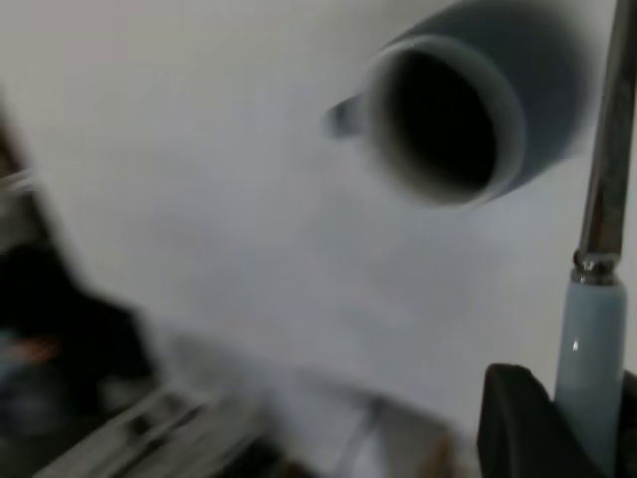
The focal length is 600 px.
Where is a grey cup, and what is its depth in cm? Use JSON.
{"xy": [548, 71], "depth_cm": 30.1}
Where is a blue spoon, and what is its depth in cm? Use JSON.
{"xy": [590, 350], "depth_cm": 10.5}
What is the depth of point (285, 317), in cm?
56.1
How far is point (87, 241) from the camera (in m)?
0.746
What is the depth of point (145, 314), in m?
0.733
